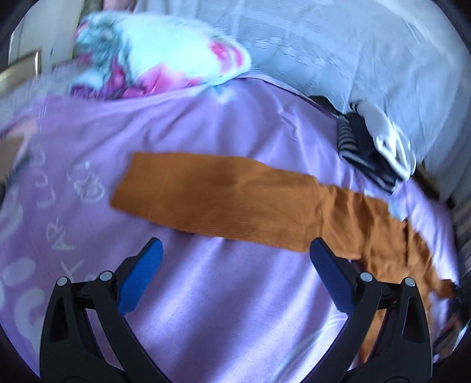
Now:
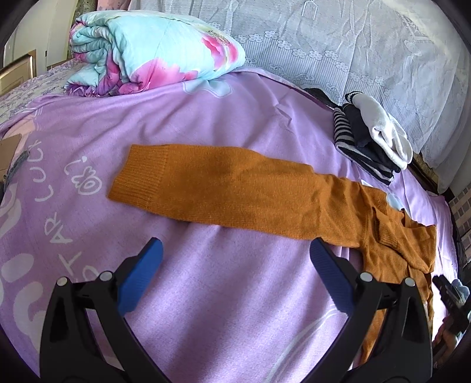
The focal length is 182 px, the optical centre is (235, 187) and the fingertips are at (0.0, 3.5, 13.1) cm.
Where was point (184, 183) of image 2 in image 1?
[187, 192]
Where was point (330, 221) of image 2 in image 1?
[333, 234]
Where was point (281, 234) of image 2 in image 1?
[284, 247]
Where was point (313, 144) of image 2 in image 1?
[317, 153]
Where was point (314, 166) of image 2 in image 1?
[318, 176]
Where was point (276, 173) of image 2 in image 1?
[281, 184]
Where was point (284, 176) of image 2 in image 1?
[288, 187]
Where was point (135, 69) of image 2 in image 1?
[140, 73]
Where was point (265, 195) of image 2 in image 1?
[269, 206]
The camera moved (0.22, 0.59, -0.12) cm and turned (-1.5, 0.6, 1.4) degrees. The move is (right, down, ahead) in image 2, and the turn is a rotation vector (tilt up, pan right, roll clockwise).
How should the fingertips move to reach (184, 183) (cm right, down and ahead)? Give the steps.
Match in image 1: (187, 192)
Lens distortion: small
Without the rotation = (187, 192) rotated by (1.5, -0.6, -1.4) degrees = (185, 188)
Shift in y = 188 - 183 = 5 px, too small to triangulate
Depth ~ 15.8 cm
Right of the camera ~ -4.6 cm
Down from the camera ~ -0.4 cm
From the fingertips = (right, down, depth) - fingertips = (-4.6, -0.4, 15.8) - (0.0, 3.5, 13.1) = (-4.6, -3.9, 2.7) cm
Between the fingers? no
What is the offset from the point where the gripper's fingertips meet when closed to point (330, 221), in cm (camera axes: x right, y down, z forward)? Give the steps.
Match in image 1: (333, 234)
Lens distortion: too large to triangulate
Depth ~ 17.8 cm
Right of the camera ~ 10.5 cm
Down from the camera ~ 3.8 cm
From the fingertips = (right, down, depth) - fingertips = (10.5, 3.8, 17.8) - (0.0, 3.5, 13.1) = (10.5, 0.3, 4.7) cm
Between the fingers? no
